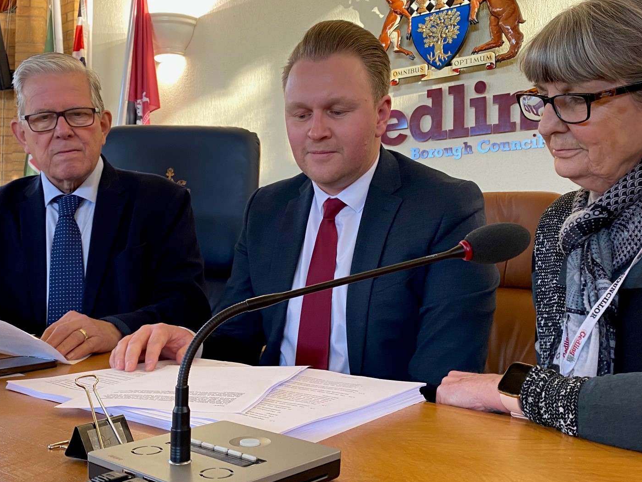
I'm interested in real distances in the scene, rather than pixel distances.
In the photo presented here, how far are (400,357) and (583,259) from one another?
47cm

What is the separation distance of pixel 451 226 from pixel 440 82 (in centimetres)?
257

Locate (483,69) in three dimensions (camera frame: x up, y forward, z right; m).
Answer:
(0.89, 3.80, 0.84)

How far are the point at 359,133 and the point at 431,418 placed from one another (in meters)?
0.84

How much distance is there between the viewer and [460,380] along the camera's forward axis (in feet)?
3.69

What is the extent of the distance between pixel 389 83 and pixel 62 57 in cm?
98

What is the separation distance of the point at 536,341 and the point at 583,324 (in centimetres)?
27

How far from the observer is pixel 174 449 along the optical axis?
0.65 meters

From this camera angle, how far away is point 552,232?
1504 millimetres

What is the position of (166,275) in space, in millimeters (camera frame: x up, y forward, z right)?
(-95, 2038, -434)

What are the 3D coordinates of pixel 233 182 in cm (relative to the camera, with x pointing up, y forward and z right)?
(20, 253, -30)

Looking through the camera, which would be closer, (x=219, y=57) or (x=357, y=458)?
(x=357, y=458)

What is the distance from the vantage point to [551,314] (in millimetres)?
1438

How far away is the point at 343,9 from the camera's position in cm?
451

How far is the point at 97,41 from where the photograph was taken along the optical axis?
6352mm

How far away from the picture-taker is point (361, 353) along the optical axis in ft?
5.28

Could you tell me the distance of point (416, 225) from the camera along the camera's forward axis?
161cm

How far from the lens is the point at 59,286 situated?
1.95 metres

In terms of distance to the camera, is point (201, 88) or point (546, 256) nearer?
point (546, 256)

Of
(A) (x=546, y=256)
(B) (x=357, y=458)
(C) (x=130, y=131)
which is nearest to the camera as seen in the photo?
(B) (x=357, y=458)

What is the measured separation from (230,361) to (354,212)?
45 cm

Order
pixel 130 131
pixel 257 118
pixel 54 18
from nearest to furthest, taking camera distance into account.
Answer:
pixel 130 131 < pixel 257 118 < pixel 54 18

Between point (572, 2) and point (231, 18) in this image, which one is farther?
point (231, 18)
